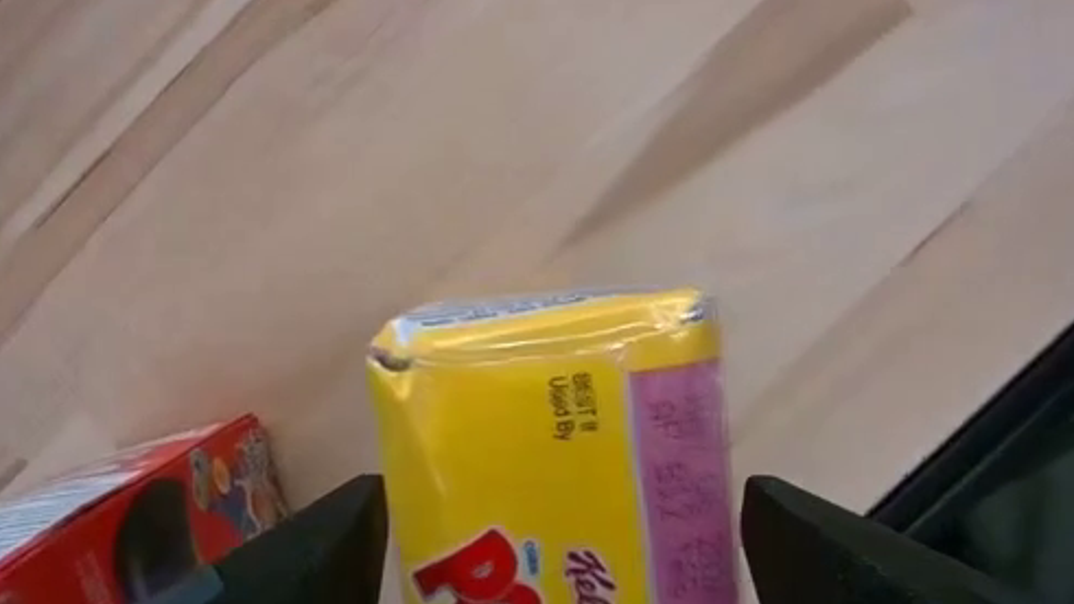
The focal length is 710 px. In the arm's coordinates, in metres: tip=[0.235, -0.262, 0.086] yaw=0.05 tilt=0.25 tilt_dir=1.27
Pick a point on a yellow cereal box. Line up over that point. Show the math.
Yellow cereal box: at (552, 401)
Spot straight below the gripper: (575, 510)
Gap right in the image ≈ -0.007 m
Gap up in the image ≈ 0.020 m
Image right, in the arm's axes = (cos(yaw), sin(yaw)) = (cos(0.05), sin(0.05)) = (0.999, 0.050)
Image up, in the arm's axes = (-sin(yaw), cos(yaw)) = (-0.050, 0.999)
Move = gap right × image right + gap up × image up = -0.007 × (0.999, 0.050) + 0.020 × (-0.050, 0.999) = (-0.008, 0.020) m
Goal = tip + move = (0.235, -0.262) + (-0.008, 0.020) = (0.227, -0.242) m
Distance to move = √((-0.008)² + 0.020²) = 0.022 m
Lined up before the move (within 0.02 m)? 0.022 ≥ 0.02, so no
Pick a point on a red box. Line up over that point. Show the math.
Red box: at (40, 563)
Spot straight below the gripper: (575, 510)
Gap right in the image ≈ -0.077 m
Gap up in the image ≈ -0.005 m
Image right, in the arm's axes = (cos(yaw), sin(yaw)) = (cos(0.05), sin(0.05)) = (0.999, 0.050)
Image up, in the arm's axes = (-sin(yaw), cos(yaw)) = (-0.050, 0.999)
Move = gap right × image right + gap up × image up = -0.077 × (0.999, 0.050) + (-0.005) × (-0.050, 0.999) = (-0.077, -0.009) m
Goal = tip + move = (0.235, -0.262) + (-0.077, -0.009) = (0.158, -0.271) m
Distance to move = √((-0.077)² + (-0.009)²) = 0.078 m
Lined up before the move (within 0.02 m)? 0.078 ≥ 0.02, so no
